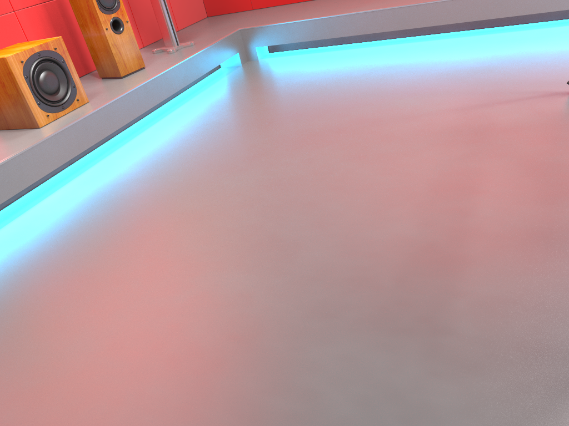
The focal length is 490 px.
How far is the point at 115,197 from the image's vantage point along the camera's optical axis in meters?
2.18

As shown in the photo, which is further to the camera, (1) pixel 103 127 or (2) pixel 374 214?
(1) pixel 103 127

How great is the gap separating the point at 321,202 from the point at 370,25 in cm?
207

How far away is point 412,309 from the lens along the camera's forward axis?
122cm

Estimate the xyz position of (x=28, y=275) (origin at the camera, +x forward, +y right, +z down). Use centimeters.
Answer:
(175, -91, 22)

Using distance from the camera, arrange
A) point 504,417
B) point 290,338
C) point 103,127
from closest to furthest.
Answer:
point 504,417
point 290,338
point 103,127

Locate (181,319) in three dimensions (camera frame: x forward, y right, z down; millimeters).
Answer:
(1370, -285, 297)

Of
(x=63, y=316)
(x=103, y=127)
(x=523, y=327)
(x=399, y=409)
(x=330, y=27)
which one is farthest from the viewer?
(x=330, y=27)

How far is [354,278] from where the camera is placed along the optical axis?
4.48ft

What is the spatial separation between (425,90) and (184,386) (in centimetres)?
195

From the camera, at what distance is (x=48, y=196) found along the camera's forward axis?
2.35 metres

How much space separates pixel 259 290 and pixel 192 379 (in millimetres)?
329

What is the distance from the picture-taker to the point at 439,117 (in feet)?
7.16

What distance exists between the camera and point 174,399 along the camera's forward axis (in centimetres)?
113

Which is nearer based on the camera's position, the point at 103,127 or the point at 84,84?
the point at 103,127

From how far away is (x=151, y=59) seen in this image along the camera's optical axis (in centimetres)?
344

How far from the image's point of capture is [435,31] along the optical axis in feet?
11.2

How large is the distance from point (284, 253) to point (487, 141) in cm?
95

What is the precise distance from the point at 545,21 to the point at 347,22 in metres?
1.25

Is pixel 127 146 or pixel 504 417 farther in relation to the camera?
pixel 127 146

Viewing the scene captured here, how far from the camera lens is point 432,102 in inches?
92.3

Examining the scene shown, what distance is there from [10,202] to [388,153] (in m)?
1.79

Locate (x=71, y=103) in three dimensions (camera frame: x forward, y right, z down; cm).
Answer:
(263, -114, -59)
